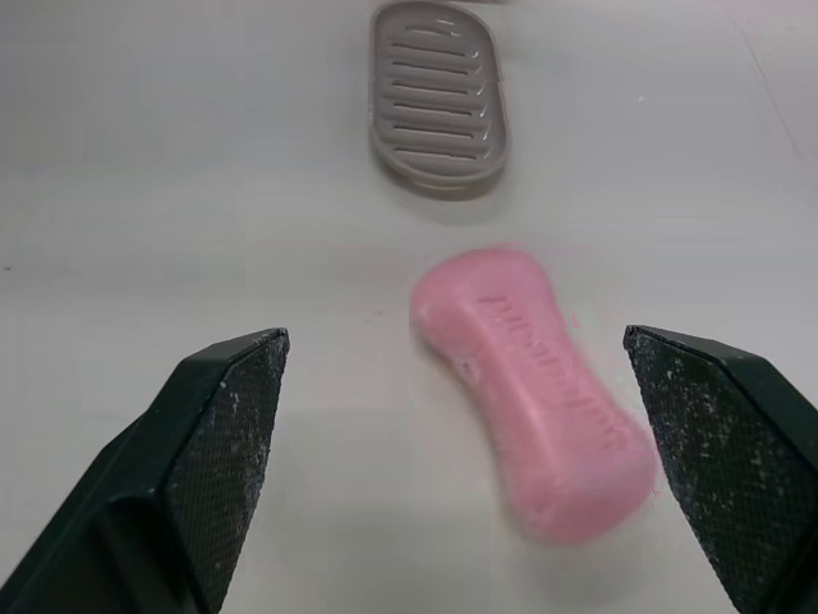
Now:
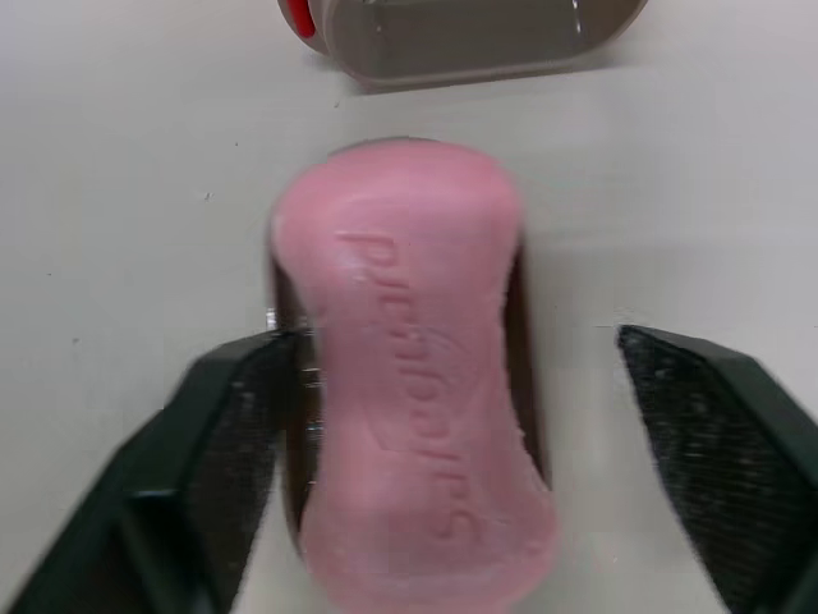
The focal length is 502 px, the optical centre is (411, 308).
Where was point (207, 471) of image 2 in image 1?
on the gripper
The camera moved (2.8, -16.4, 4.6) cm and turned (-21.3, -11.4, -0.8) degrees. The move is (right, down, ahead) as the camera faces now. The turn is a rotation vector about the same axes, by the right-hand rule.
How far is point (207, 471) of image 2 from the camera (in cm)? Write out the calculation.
Match in image 1: it moves with the camera, so can't triangulate
Depth ≈ 6.2 cm
